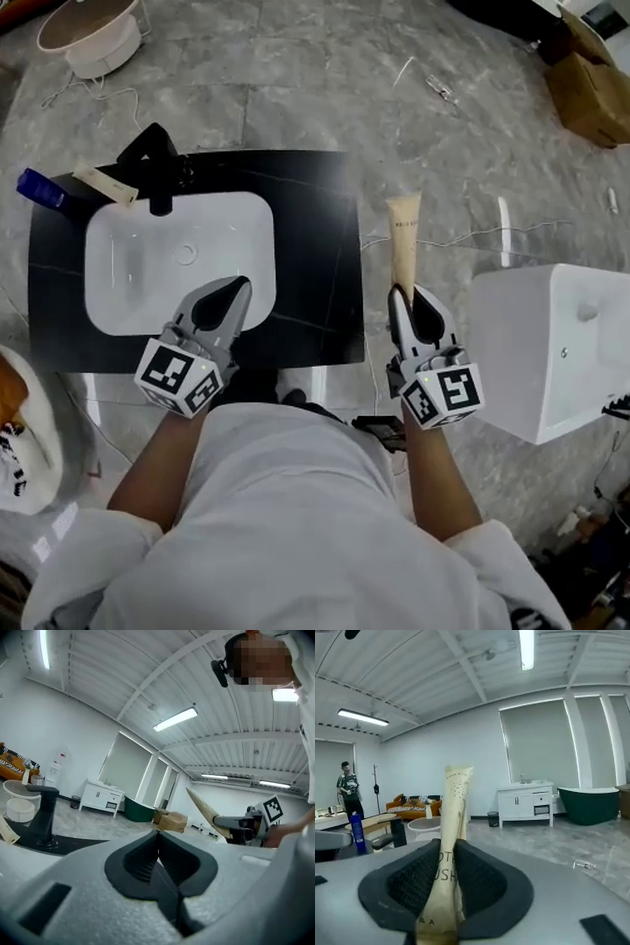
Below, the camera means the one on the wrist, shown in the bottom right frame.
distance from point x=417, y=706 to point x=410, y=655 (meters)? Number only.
1.49

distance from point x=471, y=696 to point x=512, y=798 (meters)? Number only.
2.39

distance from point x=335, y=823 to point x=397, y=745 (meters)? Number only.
3.05

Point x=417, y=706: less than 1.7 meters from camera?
No

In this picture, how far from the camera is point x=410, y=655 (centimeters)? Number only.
121

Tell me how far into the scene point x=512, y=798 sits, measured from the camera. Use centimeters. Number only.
245

